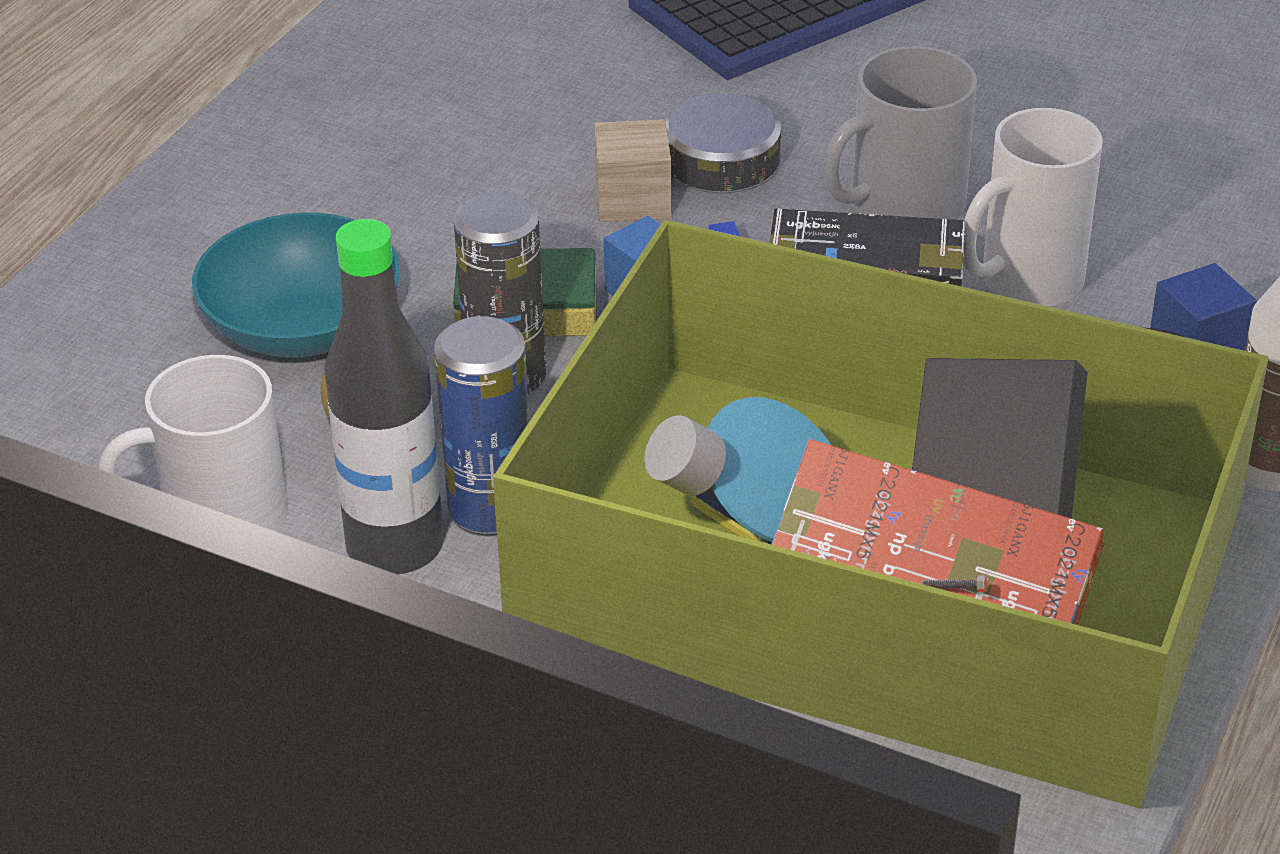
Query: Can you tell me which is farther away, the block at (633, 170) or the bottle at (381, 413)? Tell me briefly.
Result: the block
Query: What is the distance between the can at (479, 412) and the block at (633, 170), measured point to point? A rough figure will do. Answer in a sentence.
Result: That's roughly 1 foot.
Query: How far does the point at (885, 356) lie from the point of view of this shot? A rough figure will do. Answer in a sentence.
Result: I'd say 5 feet.
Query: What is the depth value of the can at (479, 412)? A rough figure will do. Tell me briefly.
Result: 5 feet from the camera.
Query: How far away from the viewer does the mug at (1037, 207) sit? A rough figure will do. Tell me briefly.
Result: Depth: 5 feet.
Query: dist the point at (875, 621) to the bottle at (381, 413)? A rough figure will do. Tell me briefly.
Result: Roughly 1 foot in a straight line.
